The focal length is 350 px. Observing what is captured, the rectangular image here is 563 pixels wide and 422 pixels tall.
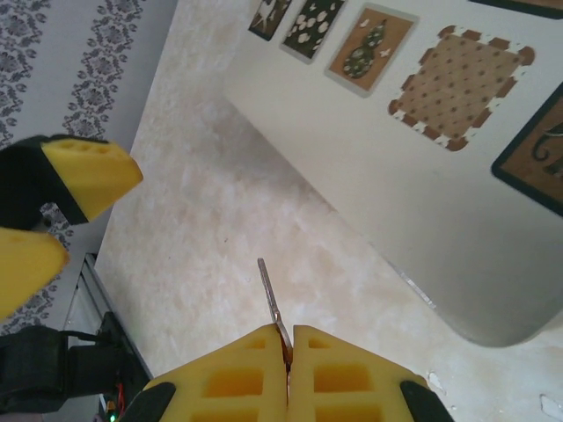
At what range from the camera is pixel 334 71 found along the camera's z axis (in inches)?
6.86

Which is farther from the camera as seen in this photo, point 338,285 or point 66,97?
point 66,97

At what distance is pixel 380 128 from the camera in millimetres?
148

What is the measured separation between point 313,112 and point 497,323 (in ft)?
0.410

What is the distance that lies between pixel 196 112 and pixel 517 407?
44.7 centimetres

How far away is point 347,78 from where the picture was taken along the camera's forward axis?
167 millimetres

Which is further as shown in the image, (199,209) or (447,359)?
(199,209)

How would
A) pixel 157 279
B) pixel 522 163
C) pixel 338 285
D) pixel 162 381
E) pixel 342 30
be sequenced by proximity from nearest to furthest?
pixel 162 381 < pixel 522 163 < pixel 342 30 < pixel 338 285 < pixel 157 279

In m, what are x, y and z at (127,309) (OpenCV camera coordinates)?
(-0.226, 0.139, 0.506)

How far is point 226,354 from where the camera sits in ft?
0.245

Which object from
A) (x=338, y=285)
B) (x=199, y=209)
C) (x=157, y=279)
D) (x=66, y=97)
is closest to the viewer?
(x=338, y=285)

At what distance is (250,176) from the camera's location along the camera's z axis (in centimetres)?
35.3

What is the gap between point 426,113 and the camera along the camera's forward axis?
13.3cm

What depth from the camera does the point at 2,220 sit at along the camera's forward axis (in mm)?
207

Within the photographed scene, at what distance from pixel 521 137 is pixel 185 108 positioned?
1.533ft

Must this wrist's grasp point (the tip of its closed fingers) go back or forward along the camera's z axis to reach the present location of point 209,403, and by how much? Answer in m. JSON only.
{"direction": "back", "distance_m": 0.035}

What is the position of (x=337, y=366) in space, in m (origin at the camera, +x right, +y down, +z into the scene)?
(0.011, 0.031, 0.071)

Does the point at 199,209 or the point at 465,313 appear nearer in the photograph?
the point at 465,313

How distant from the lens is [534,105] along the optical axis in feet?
0.351

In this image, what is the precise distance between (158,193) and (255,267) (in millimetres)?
259

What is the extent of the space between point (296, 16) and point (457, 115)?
0.428 ft

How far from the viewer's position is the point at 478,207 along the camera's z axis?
0.373 feet

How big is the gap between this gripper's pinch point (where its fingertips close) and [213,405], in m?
0.037

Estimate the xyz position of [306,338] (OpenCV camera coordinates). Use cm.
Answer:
(0.6, 3.0, 8.2)

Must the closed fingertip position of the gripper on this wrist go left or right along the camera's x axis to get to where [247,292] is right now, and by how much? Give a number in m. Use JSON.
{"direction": "left", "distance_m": 0.032}

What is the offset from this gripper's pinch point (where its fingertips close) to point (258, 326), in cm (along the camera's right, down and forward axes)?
(-2.1, 6.2, 20.8)

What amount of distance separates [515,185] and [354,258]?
5.69 inches
